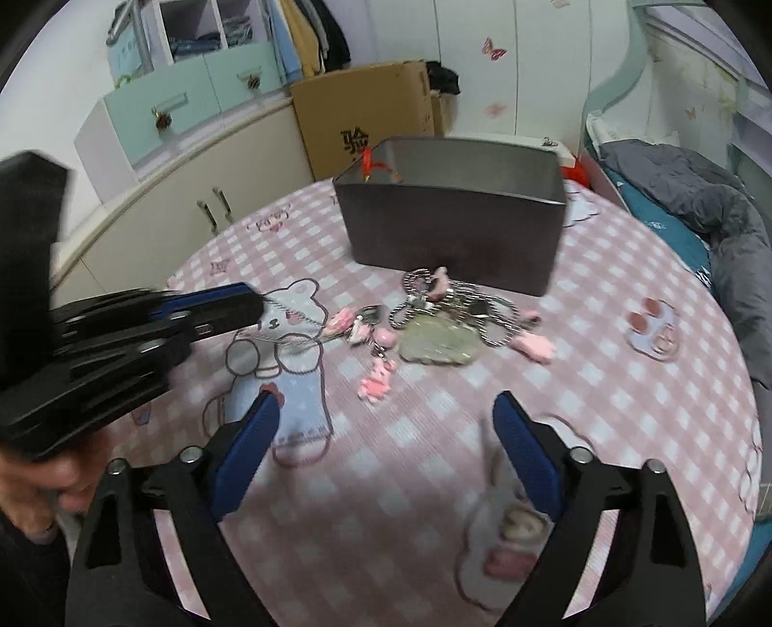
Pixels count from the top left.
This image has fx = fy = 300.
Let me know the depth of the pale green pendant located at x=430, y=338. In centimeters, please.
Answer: 16 cm.
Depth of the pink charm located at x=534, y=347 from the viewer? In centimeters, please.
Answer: 15 cm.
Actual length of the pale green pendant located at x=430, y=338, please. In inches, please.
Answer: 2 in.
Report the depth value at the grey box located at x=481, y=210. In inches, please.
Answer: 6 in.
